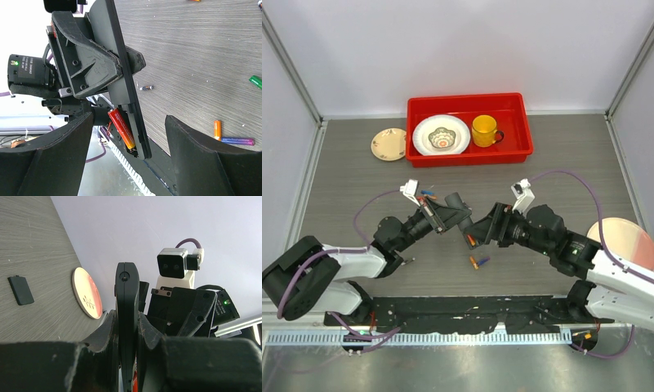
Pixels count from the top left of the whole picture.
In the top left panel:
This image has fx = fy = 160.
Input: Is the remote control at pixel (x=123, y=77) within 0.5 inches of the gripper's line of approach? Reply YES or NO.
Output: NO
